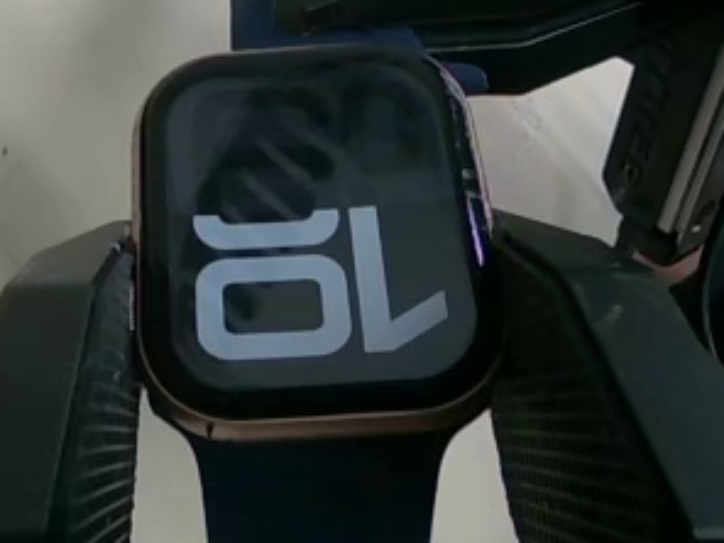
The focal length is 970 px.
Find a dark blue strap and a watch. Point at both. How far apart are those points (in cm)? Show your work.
Dark blue strap: pixel (321, 522), depth ≈ 9.3 cm
Watch: pixel (316, 311), depth ≈ 8.9 cm
Gap in the image plane ≈ 2.1 cm
Depth gap = 9.3 − 8.9 = 0.4 cm
Total distance = √(gap in the image plane² + depth gap²) = √(2.1² + 0.4²) = 2.1 cm
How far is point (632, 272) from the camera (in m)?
0.08
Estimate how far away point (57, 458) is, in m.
0.06
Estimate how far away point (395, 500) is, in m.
0.09
